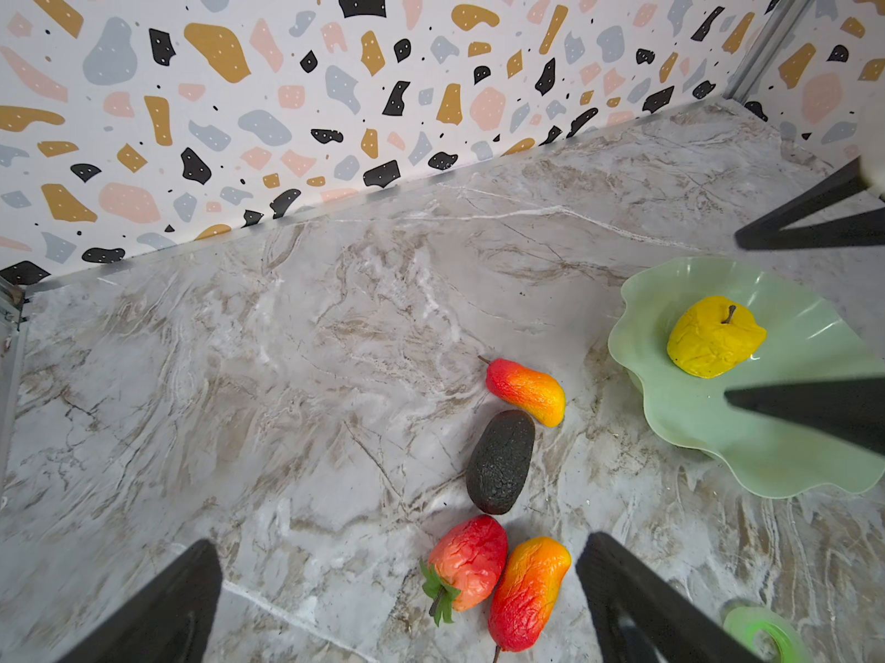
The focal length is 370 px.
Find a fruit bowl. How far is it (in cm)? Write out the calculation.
Pixel: (795, 459)
Edge pixels: (708, 453), (807, 289)
Span in the image = √((807 - 708)² + (453 - 289)²) = 192 px
Actual span ≈ 17.8 cm
Distance from the camera = focal length · actual span / span in the image = 370 · 17.8 / 192 = 34.3 cm
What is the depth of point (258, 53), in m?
0.396
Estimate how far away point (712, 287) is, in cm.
38.9
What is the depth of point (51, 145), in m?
0.391
